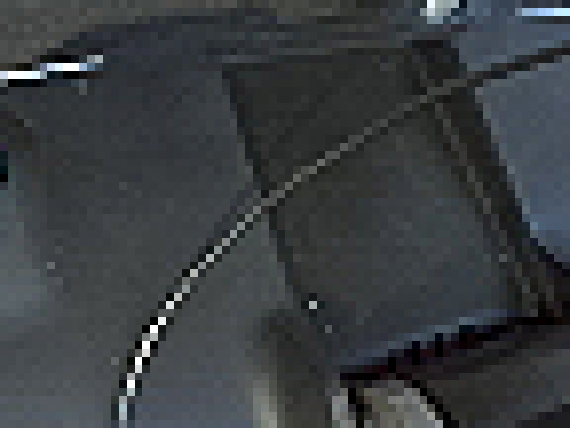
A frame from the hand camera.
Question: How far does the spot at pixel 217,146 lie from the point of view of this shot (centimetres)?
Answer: 46

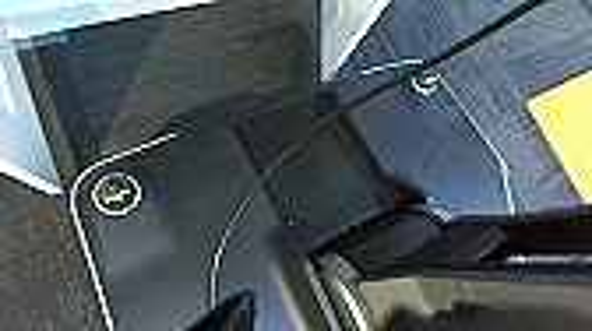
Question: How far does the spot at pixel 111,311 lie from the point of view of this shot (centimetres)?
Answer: 35

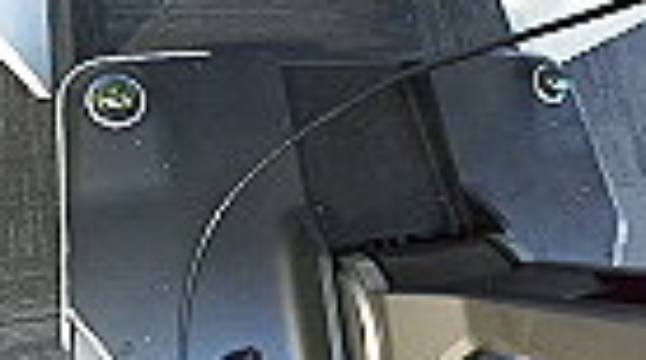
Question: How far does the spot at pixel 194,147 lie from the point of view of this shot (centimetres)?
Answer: 42

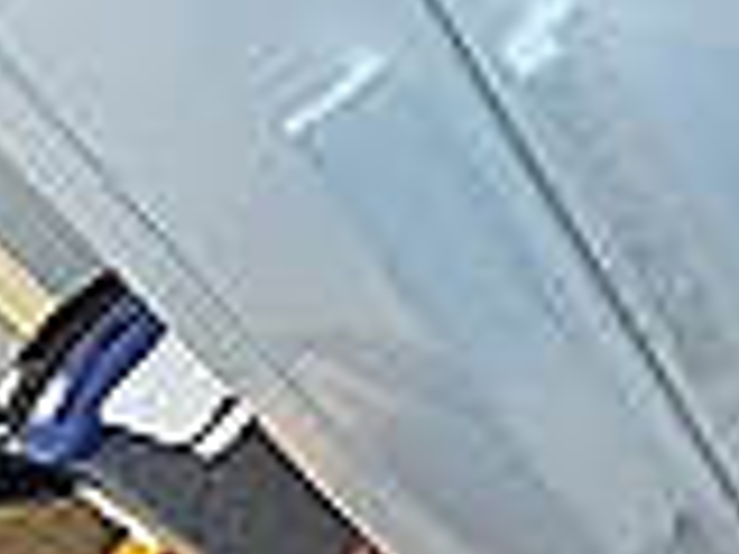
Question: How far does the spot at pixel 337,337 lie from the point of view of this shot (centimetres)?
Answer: 39

